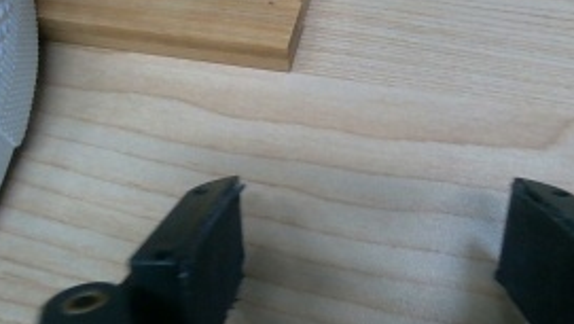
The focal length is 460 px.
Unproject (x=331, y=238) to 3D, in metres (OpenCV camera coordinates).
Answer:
(0.011, 0.019, 0.112)

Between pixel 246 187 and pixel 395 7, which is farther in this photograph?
pixel 395 7

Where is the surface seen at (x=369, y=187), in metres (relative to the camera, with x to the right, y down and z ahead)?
(0.022, 0.007, 0.118)

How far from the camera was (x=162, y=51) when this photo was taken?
14.8cm

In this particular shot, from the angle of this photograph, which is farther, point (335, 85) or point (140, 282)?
point (335, 85)

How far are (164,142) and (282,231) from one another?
4.3 centimetres

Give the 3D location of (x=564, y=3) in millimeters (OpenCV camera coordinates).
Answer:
(94, -54, 151)

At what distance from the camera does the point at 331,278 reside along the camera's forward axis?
0.106 meters

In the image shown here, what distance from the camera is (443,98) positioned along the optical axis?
0.133 meters

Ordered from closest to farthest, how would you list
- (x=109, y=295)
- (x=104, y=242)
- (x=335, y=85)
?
(x=109, y=295) < (x=104, y=242) < (x=335, y=85)

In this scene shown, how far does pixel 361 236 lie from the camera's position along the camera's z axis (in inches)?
4.38

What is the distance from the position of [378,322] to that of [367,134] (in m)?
0.052

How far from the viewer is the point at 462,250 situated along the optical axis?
10.7 centimetres

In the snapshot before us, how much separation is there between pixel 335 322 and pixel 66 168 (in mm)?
83

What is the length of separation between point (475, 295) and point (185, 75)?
0.103 meters

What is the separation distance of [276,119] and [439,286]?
0.063 meters

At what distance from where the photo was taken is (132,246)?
11.5 centimetres

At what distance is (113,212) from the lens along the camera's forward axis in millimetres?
120

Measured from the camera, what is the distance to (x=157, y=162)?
128 mm

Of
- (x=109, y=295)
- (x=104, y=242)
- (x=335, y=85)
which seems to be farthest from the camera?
(x=335, y=85)

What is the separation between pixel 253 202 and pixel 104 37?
0.244 feet

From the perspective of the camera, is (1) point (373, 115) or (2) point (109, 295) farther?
(1) point (373, 115)

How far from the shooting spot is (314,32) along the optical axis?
15.1 cm
